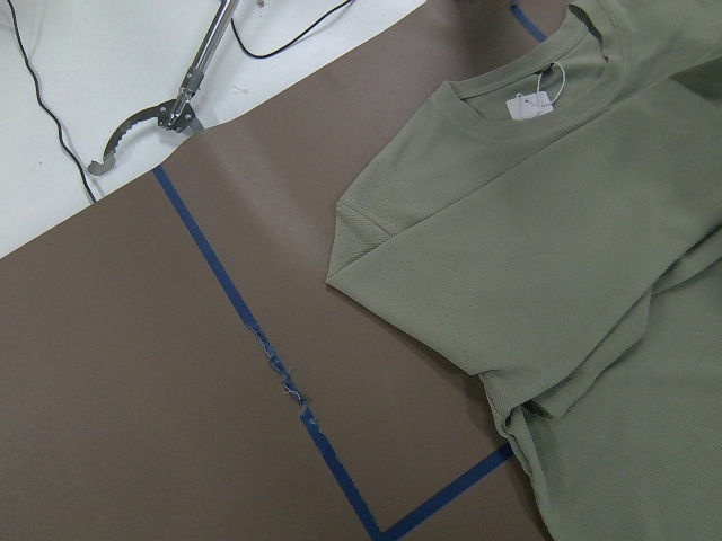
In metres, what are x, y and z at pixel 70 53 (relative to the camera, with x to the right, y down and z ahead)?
(-0.407, -0.308, 0.731)

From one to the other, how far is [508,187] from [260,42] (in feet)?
1.396

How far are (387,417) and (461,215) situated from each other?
0.620 ft

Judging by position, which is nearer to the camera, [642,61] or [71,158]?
[642,61]

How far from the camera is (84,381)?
45.5 centimetres

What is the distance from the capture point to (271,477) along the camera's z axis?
41.4cm

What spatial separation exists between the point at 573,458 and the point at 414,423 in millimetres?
122

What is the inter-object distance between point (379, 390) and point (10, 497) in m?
0.315

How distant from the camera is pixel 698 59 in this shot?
0.510 m

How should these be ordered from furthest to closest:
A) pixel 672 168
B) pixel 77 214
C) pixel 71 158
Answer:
pixel 71 158
pixel 77 214
pixel 672 168

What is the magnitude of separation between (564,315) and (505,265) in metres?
0.063

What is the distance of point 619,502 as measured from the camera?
38.4cm

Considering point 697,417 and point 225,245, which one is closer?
point 697,417

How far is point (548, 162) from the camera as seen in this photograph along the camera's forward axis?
48.2 cm

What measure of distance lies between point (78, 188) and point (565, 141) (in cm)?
56.4

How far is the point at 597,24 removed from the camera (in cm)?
52.7

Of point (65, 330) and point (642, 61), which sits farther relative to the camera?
point (642, 61)

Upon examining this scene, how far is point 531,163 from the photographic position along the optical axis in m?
0.483

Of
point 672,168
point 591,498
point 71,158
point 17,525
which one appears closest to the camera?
point 591,498

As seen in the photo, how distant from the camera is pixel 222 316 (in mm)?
464

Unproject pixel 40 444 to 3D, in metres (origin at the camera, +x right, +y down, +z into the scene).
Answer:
(-0.271, 0.144, 0.440)

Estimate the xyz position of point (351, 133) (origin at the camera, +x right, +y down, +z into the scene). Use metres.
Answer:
(-0.010, -0.138, 0.518)

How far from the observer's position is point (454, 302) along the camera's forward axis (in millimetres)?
445
